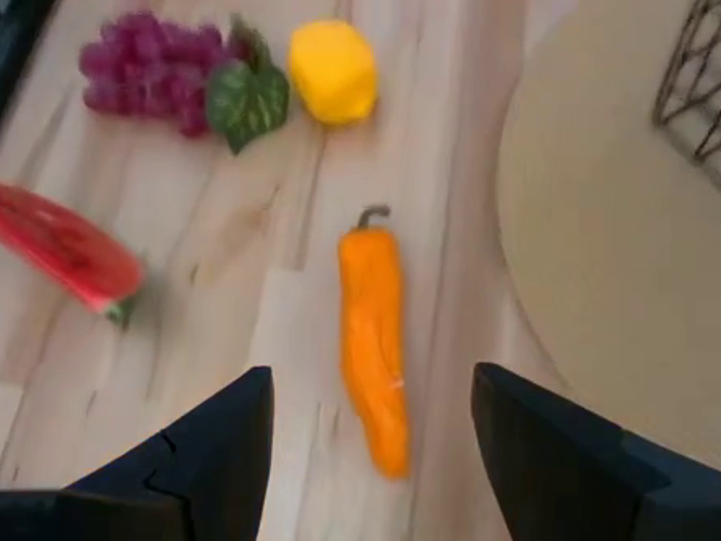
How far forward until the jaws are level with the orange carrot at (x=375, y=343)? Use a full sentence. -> The approach-axis offset between the TCP and the orange carrot at (x=375, y=343) is 13.7 cm.
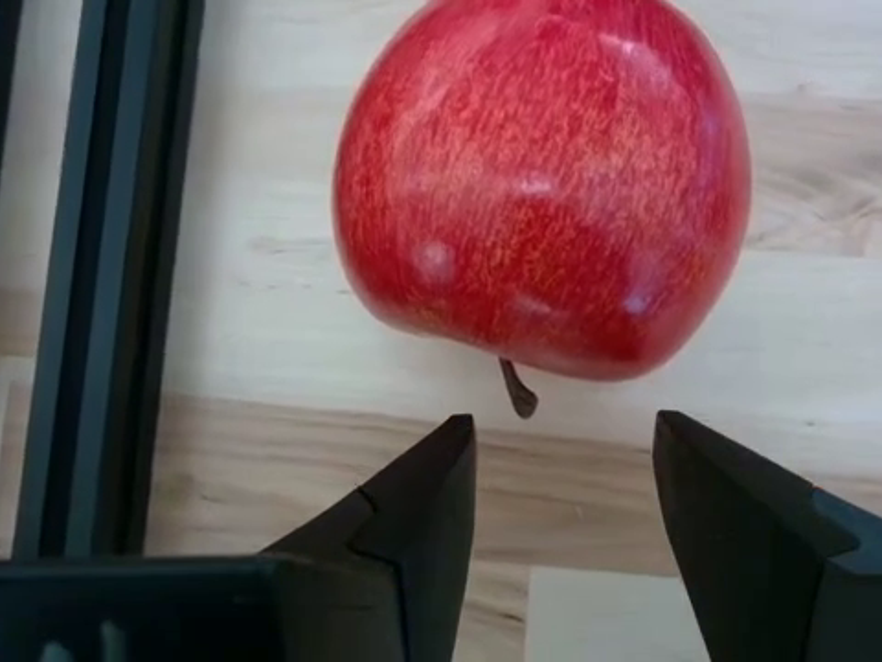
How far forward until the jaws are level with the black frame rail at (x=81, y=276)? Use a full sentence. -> The approach-axis offset between the TCP and the black frame rail at (x=81, y=276) is 4.8 cm.
